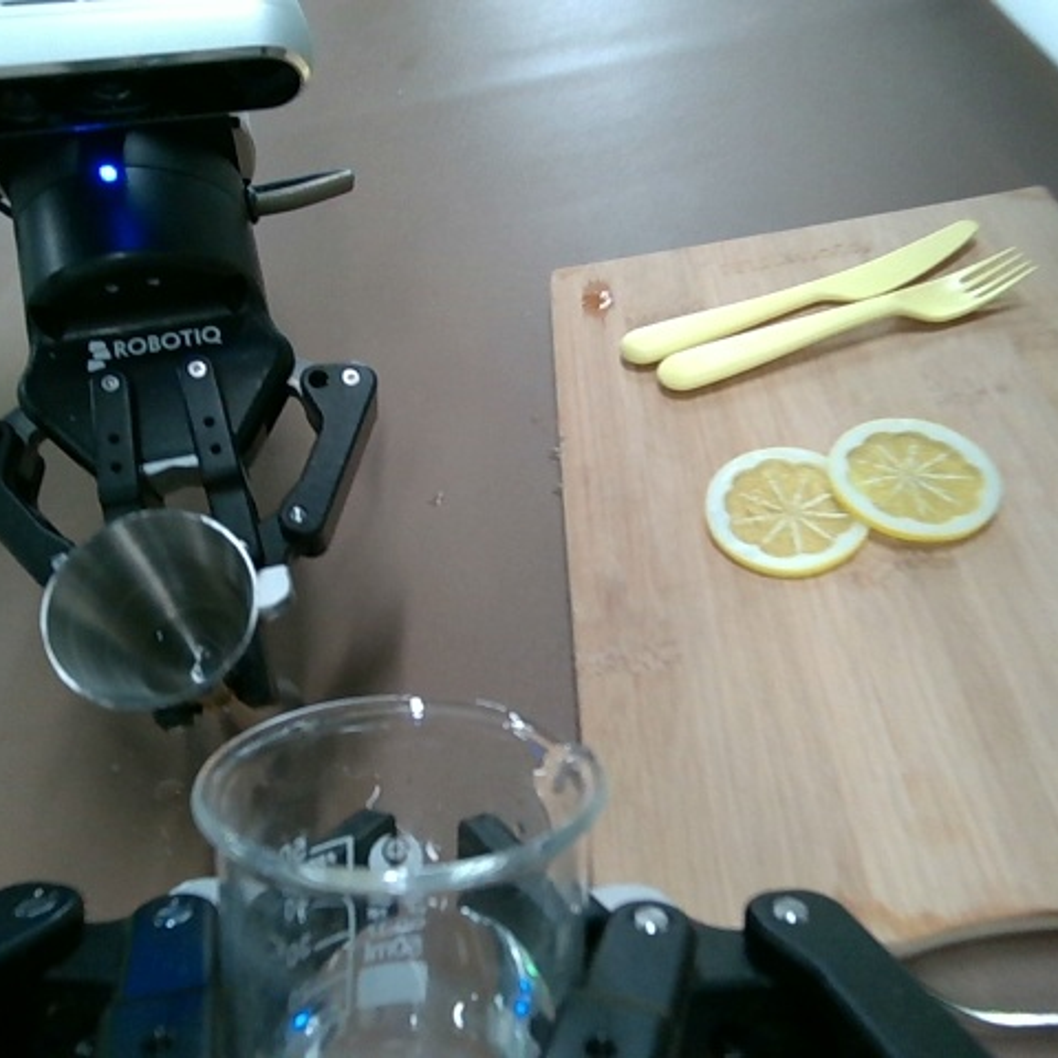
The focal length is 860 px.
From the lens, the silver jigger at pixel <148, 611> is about two hundred two millimetres away.
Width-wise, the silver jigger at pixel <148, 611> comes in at forty-five millimetres.
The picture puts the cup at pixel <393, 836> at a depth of one hundred forty-four millimetres.
